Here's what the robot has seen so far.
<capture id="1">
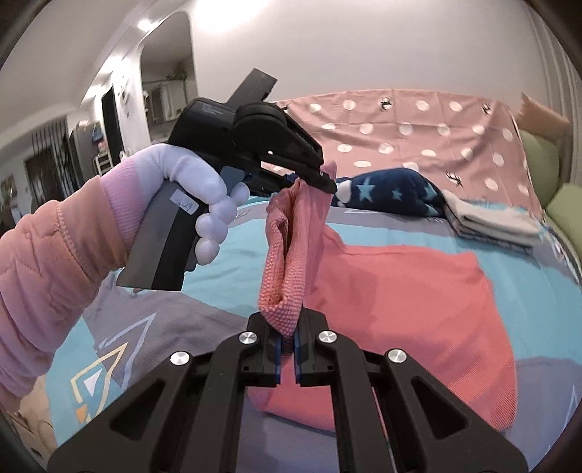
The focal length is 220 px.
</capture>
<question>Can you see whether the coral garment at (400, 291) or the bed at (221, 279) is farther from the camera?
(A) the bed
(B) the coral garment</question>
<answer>A</answer>
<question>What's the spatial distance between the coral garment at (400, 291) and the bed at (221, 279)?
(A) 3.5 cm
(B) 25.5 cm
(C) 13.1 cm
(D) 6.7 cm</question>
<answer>B</answer>
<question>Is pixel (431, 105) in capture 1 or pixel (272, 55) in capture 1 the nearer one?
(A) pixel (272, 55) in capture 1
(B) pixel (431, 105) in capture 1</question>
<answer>B</answer>
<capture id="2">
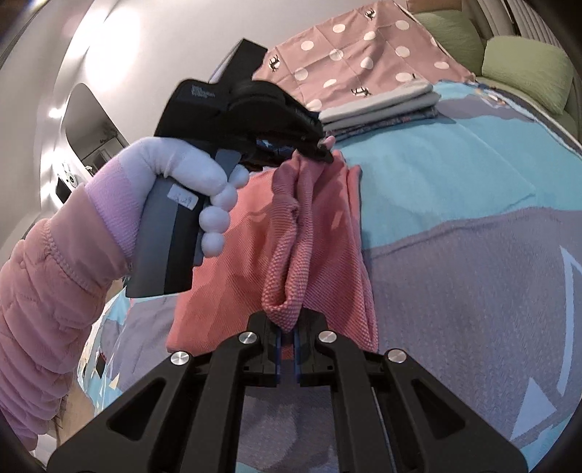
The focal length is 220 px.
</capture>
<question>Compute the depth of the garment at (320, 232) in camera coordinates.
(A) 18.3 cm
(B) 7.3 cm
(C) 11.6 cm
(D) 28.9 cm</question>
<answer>A</answer>
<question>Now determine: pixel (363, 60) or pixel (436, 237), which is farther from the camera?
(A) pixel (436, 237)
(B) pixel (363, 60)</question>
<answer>B</answer>
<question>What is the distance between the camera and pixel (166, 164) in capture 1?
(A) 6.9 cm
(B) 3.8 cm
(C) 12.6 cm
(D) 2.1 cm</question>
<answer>C</answer>
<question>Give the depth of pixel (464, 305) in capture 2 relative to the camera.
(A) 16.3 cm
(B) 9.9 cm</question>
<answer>B</answer>
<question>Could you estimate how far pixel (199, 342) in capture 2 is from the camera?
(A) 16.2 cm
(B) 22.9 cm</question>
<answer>A</answer>
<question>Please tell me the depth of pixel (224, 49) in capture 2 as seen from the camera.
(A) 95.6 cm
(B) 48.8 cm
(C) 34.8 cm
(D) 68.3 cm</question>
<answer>A</answer>
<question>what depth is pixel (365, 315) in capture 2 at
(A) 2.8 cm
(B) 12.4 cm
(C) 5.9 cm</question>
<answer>B</answer>
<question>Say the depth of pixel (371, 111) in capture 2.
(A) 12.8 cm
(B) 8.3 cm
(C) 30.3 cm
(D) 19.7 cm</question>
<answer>C</answer>
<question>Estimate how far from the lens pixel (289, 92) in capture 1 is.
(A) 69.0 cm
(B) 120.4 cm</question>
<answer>B</answer>
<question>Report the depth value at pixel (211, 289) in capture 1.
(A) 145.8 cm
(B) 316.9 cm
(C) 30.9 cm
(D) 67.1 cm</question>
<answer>C</answer>
